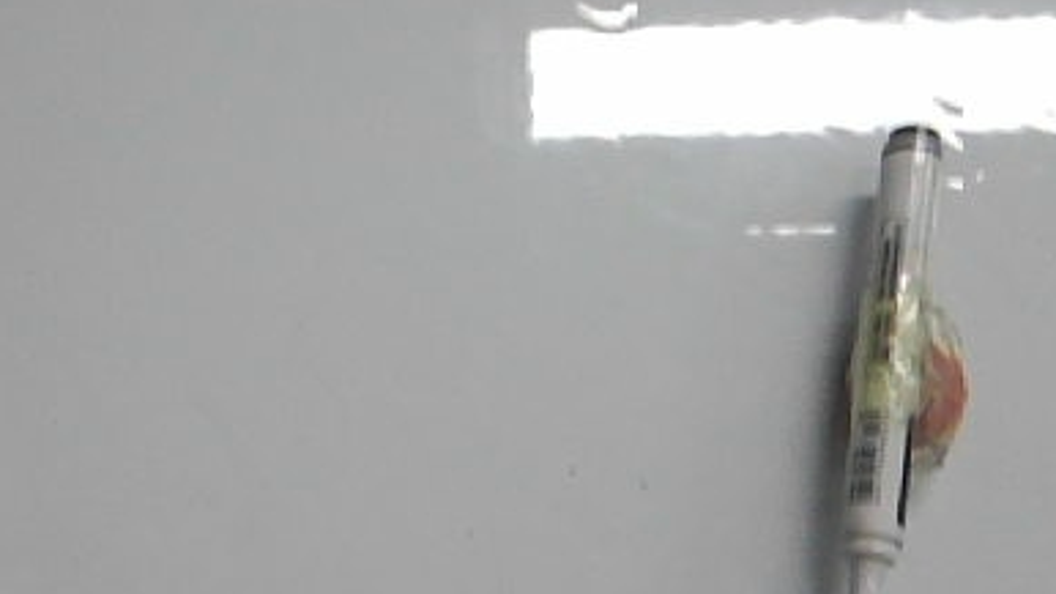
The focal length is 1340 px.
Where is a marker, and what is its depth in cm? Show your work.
Position in the image: (890, 318)
Edge pixels: (852, 386), (920, 392)
Span in pixels = √((920 − 852)² + (392 − 386)²) = 68 px
Actual span ≈ 1.6 cm
Depth = focal length × actual span / span in pixels = 1340 × 1.6 / 68 = 31.5 cm
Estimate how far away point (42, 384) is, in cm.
35.3
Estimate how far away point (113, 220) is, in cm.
36.5
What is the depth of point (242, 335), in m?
0.36
